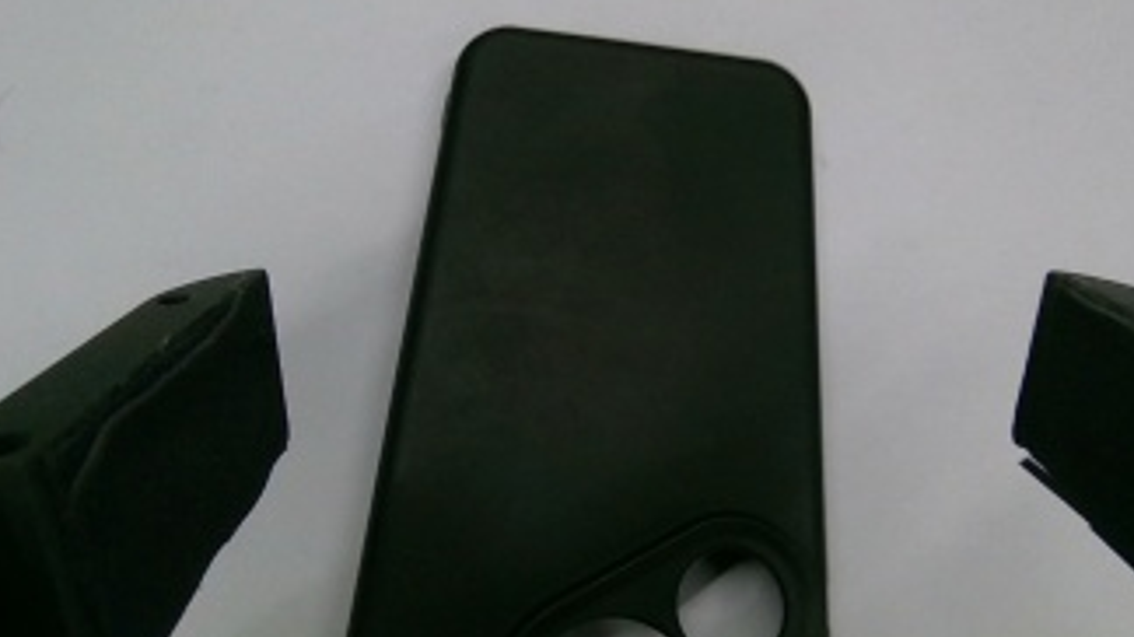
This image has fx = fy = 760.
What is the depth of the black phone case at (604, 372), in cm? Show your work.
True size ≈ 7.6 cm
Endpoints: (400, 372), (817, 372)
Size in the image = 817 − 400 = 417 px
Depth = focal length × true size ÷ size in the image = 760 × 7.6 ÷ 417 = 13.9 cm
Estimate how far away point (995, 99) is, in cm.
18.5
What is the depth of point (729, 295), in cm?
14.6
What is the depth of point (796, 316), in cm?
14.6
